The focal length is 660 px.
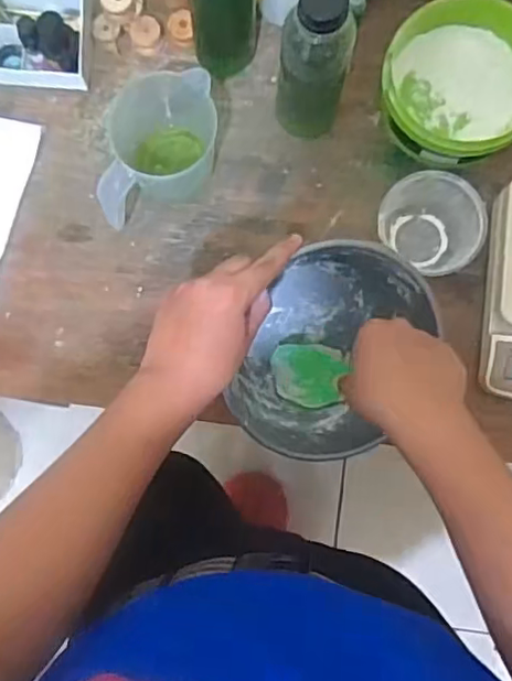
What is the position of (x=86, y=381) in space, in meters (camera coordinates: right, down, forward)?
(-0.181, 0.045, 0.693)

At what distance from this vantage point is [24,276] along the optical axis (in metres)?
0.712

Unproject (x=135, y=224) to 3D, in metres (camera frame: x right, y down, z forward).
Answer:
(-0.132, -0.125, 0.721)

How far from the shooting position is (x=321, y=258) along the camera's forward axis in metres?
0.657

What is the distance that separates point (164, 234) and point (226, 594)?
0.409 metres

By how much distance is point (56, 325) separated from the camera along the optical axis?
0.701 metres

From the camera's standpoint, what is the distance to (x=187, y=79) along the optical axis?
2.151 ft

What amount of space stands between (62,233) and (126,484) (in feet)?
1.172

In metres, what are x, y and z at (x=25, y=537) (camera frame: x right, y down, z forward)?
(-0.154, 0.132, 0.425)

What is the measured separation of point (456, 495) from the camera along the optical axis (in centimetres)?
46.0

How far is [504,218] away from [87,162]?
17.19 inches

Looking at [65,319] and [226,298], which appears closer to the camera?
[226,298]

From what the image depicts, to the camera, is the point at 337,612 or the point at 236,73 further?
the point at 236,73

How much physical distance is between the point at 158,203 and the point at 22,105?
0.621ft

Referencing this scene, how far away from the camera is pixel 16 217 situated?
2.356 feet

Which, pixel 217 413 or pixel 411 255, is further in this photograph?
pixel 411 255

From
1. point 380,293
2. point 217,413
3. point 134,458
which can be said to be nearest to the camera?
point 134,458

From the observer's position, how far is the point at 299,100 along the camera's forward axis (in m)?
0.643

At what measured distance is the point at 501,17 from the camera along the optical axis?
674 mm

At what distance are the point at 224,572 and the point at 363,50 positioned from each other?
1.863 feet

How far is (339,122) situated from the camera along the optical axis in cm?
74.6

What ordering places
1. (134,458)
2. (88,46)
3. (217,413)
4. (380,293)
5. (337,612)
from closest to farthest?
(337,612) < (134,458) < (217,413) < (380,293) < (88,46)

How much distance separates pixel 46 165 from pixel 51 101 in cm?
7.6
